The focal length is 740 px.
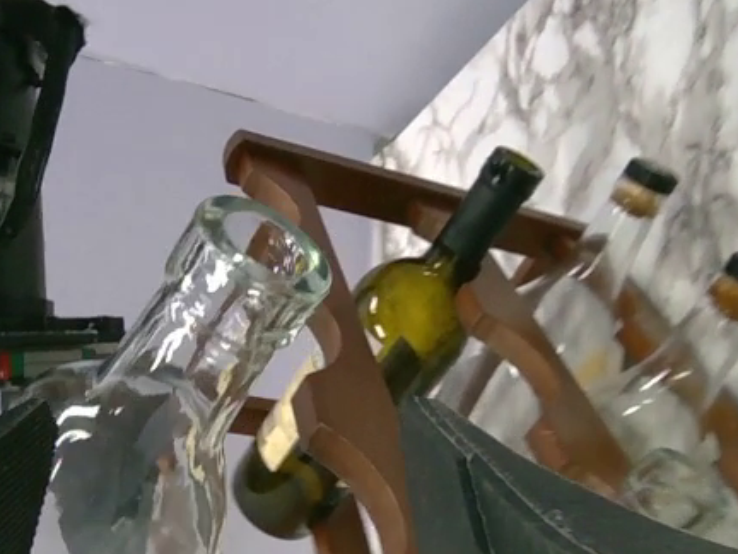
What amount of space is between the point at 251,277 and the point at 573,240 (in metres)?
0.412

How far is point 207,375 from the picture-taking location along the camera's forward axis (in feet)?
0.473

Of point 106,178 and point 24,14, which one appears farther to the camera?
point 106,178

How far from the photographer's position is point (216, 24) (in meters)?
0.763

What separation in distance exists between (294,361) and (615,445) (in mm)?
476

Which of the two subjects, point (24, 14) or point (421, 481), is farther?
point (24, 14)

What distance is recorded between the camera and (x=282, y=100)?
0.872m

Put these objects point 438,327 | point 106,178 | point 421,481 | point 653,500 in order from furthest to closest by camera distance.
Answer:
point 106,178 > point 438,327 > point 653,500 > point 421,481

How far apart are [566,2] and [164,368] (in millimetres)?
581

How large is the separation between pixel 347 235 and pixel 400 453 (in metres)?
0.613

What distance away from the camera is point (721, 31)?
48.9 centimetres

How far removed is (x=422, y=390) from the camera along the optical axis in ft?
1.444

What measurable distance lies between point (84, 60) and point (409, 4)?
13.66 inches

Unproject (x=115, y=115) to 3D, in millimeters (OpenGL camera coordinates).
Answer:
(-272, 174, -773)

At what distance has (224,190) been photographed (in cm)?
80.6

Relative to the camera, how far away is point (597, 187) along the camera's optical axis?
0.557 meters

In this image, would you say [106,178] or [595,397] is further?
[106,178]

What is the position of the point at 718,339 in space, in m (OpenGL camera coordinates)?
(0.181, -0.034, -0.416)

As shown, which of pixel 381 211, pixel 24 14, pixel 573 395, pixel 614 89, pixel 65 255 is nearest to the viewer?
pixel 24 14

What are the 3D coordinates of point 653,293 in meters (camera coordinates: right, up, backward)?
(0.174, -0.011, -0.488)

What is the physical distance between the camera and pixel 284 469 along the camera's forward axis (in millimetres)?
472

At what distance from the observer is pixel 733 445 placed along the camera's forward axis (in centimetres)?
38.0

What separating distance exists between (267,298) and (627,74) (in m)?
0.483
